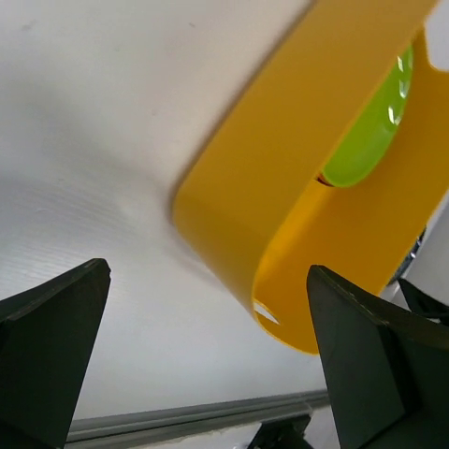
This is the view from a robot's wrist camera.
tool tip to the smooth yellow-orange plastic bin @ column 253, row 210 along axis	6.9 cm.
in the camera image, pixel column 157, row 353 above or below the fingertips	Below.
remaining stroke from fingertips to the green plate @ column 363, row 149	20.2 cm.
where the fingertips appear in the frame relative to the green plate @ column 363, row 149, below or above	Below.
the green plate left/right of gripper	Right.
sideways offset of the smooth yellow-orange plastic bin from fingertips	2.5 cm to the right.
